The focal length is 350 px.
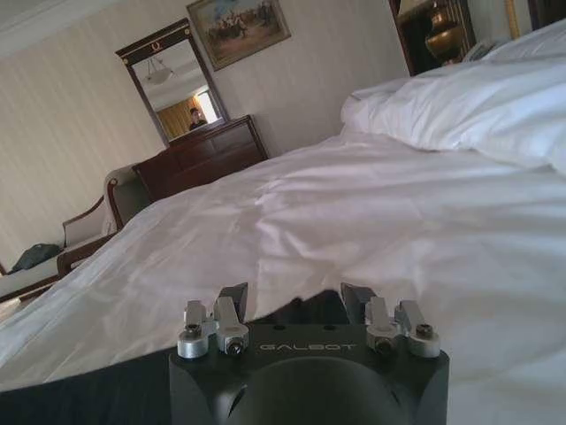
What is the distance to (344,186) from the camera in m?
0.681

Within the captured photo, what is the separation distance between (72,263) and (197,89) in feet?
7.092

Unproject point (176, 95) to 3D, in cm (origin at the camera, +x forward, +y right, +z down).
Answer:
(334.4, -100.0, -116.1)

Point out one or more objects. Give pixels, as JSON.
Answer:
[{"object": "black fabric", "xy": [72, 399]}]

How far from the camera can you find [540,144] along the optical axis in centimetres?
36.7

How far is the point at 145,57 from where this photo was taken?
3.227m

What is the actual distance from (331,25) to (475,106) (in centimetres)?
317.0

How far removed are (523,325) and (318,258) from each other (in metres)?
0.266

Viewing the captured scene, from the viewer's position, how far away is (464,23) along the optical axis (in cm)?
213.8

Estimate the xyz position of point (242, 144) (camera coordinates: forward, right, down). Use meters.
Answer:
(3.053, -0.325, -0.618)

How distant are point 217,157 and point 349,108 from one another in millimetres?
1940

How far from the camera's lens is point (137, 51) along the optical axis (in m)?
3.206

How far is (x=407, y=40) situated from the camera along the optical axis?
313.3 centimetres

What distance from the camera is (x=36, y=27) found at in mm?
3159

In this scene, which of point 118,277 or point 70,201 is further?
point 70,201

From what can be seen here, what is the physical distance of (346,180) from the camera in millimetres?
704

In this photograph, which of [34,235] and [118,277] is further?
[34,235]

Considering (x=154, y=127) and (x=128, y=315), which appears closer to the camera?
(x=128, y=315)
